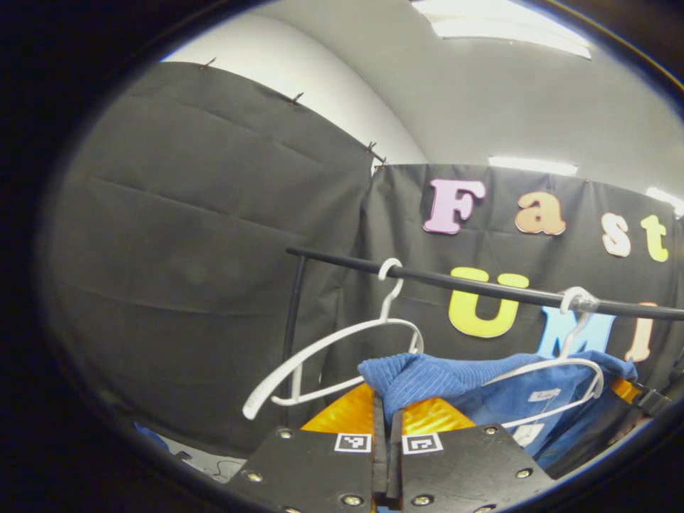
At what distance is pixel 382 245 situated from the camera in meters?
1.06

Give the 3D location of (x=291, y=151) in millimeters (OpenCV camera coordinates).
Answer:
(-264, -555, 950)

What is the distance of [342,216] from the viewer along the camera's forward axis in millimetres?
1123

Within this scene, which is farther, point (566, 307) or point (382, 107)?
point (382, 107)

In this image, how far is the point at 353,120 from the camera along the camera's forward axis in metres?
1.66

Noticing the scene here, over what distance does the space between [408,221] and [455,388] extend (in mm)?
1039

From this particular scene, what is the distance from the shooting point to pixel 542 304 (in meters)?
0.17

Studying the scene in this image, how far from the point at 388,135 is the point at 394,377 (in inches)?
101.81

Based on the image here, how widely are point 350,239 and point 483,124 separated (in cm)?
230.4

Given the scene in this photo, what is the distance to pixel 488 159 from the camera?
2414mm

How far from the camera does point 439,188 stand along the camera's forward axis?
3.435ft

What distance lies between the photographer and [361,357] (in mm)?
859

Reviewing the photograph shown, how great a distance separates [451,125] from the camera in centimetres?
205.6

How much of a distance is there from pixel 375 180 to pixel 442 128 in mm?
1887

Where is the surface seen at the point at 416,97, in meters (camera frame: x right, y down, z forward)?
(0.684, -2.003, 1.812)

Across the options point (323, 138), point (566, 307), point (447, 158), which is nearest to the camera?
point (566, 307)

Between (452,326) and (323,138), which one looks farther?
(323,138)

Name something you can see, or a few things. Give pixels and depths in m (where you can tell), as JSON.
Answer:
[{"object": "black rail", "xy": [486, 288], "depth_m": 0.217}, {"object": "blue ribbed garment", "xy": [444, 377]}, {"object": "white hanger", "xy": [563, 361]}]
